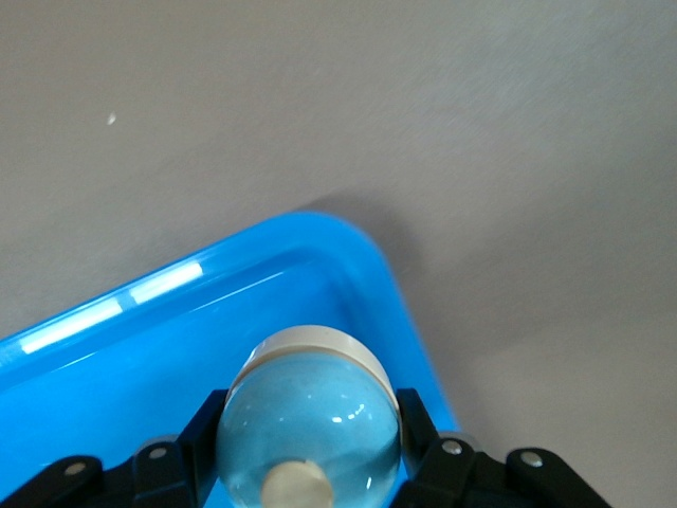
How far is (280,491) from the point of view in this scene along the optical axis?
109 millimetres

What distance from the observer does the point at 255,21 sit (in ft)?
0.590

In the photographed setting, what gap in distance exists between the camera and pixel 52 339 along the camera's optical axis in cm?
16.9

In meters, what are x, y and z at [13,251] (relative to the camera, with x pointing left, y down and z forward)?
(0.163, -0.002, 0.202)

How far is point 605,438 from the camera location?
20.2 centimetres

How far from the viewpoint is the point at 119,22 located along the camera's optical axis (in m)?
0.183

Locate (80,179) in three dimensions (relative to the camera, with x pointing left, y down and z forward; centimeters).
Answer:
(12.5, -3.7, 19.4)

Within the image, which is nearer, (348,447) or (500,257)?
(348,447)

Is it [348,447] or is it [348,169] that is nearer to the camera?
[348,447]

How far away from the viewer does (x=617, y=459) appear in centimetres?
20.4

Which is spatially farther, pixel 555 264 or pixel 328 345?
pixel 555 264

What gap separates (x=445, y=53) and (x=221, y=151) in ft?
0.359

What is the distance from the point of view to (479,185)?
0.186m

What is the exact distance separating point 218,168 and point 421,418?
0.138m

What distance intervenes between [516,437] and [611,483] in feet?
0.179

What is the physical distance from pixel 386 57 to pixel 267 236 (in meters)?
0.095

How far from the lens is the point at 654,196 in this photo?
183 millimetres
